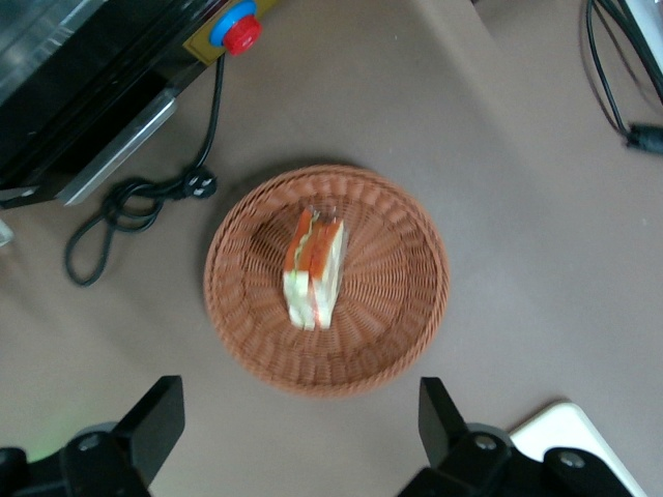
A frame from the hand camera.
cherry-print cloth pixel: cherry-print cloth not found
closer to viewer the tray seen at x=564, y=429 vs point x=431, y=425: point x=431, y=425
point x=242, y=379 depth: 56.3 cm
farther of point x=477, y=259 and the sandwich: point x=477, y=259
